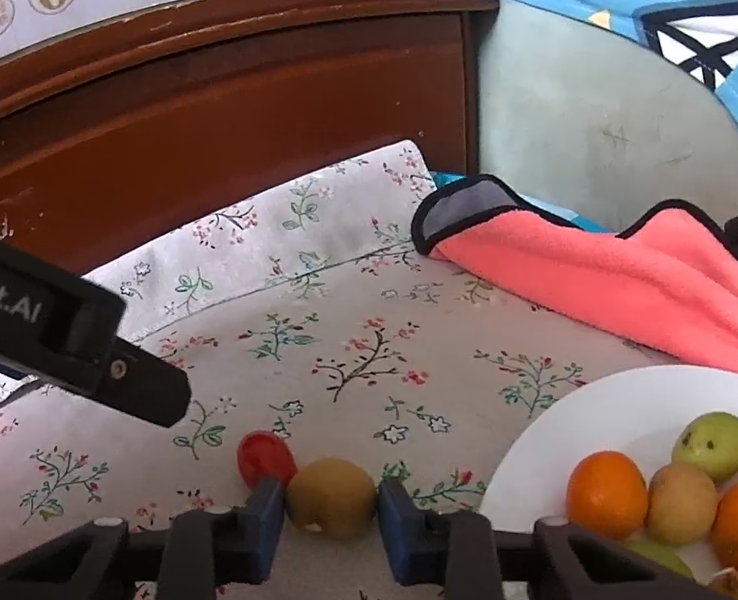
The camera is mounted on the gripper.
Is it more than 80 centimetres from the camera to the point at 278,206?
nope
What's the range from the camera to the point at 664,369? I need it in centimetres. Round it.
19 centimetres
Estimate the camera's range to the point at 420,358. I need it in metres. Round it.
0.23 metres
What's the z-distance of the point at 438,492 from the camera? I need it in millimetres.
168 millimetres
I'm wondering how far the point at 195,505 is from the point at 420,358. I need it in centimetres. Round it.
12 centimetres
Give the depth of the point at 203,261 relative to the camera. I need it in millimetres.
297 millimetres
